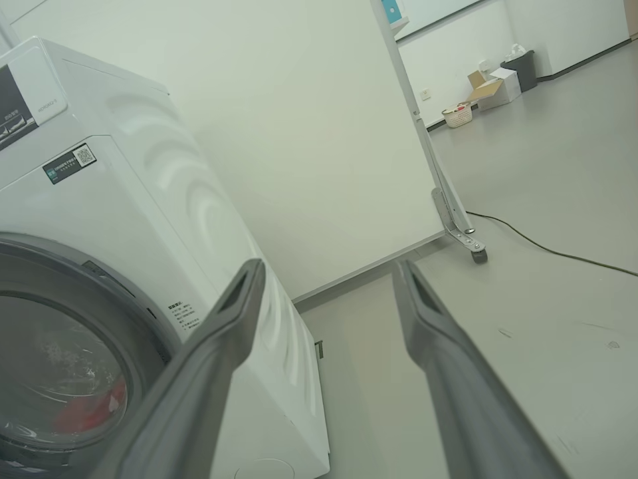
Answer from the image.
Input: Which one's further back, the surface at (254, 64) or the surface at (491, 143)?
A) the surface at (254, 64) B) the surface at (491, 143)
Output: B)
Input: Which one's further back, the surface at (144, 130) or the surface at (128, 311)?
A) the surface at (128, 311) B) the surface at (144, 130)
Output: B)
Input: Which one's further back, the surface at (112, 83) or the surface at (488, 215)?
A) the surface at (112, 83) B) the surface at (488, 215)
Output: B)
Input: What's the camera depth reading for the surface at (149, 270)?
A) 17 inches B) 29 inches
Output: A)
